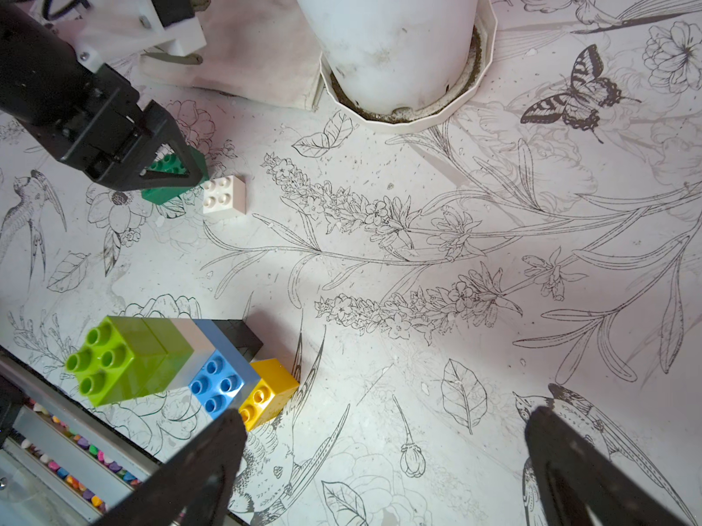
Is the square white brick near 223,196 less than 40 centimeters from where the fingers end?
Yes
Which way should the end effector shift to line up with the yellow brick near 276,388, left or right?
left
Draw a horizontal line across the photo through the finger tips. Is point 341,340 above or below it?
Above
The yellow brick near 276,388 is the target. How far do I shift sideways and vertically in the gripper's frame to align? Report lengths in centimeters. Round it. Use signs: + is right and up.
(-8, -9)
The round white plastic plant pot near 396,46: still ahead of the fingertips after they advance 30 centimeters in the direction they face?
No
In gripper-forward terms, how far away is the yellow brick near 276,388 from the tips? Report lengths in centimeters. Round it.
10
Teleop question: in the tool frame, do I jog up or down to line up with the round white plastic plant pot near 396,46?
up
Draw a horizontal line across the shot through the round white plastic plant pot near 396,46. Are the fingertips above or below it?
Below
